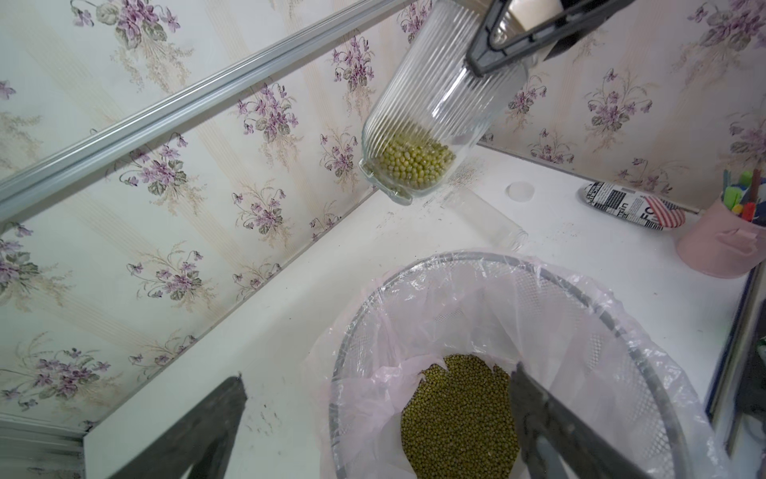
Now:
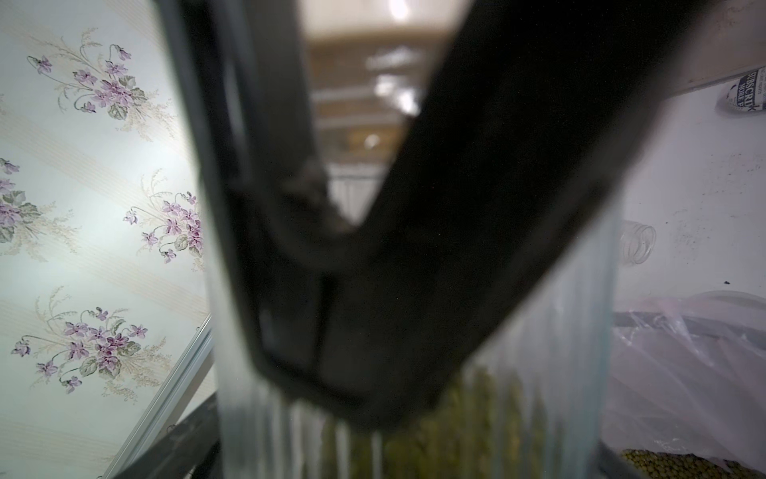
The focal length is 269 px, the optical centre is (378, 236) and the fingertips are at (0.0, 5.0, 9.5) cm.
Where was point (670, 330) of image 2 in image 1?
[533, 272]
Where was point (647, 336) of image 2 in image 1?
[521, 275]
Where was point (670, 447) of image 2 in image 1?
[478, 350]
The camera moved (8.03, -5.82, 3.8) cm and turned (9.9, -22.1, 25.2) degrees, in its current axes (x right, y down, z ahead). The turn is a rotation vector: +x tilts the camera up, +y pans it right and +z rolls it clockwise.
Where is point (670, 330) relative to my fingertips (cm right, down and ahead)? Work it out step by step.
Match in image 1: (533, 272)
Lens distortion: small
With the camera's turn undone = (533, 272) rotated by (-9.9, 22.1, -25.2) degrees = (739, 214)
Parallax in y = 214 - 330 = -116 px
Pixels from centre = 214 - 236 = -22 px
Depth = (focal length × move down - pixels from centre × move ahead) / parallax = (269 × (-5.82) - (-22) × 3.8) / (-116) = (-1565.58 - (-83.6)) / (-116) = -1481.98 / (-116) = 12.8 cm
Right of the camera ≈ 13.9 cm
Down from the camera ≈ 4.2 cm
From the fingertips = (right, down, depth) - fingertips = (13.9, 4.2, 12.8) - (0.0, 5.0, 9.5) = (13.9, -0.8, 3.3) cm
If I closed now, would that point be between the fingertips? no
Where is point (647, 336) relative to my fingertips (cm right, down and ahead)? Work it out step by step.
Match in image 1: (521, 275)
Lens distortion: small
With the camera's turn undone = (521, 275) rotated by (-9.9, 22.1, -25.2) degrees = (721, 226)
Parallax in y = 226 - 336 = -110 px
Pixels from centre = 226 - 236 = -10 px
Depth = (focal length × move down - pixels from centre × move ahead) / parallax = (269 × (-5.82) - (-10) × 3.8) / (-110) = (-1565.58 - (-38)) / (-110) = -1527.58 / (-110) = 13.9 cm
Right of the camera ≈ 13.9 cm
Down from the camera ≈ 4.9 cm
From the fingertips = (right, down, depth) - fingertips = (13.9, 4.9, 13.9) - (0.0, 5.0, 9.5) = (13.9, -0.1, 4.4) cm
If I closed now, would that point be between the fingertips? no
